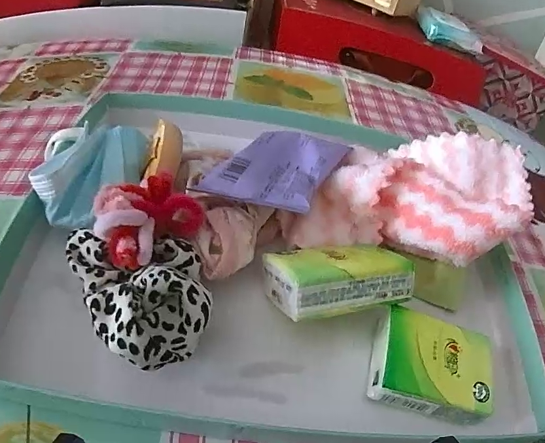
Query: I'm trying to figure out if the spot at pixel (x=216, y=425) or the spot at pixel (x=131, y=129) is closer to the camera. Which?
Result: spot at pixel (x=216, y=425)
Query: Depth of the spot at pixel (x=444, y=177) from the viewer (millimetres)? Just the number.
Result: 219
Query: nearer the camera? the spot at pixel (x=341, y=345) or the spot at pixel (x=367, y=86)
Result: spot at pixel (x=341, y=345)
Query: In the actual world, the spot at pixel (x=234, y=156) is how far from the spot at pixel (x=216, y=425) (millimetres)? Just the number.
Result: 139
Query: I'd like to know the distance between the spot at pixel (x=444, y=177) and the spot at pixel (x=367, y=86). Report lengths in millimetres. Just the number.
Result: 253
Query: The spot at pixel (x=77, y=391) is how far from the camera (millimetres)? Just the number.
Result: 153
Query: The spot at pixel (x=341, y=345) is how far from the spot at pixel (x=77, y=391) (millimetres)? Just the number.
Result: 131
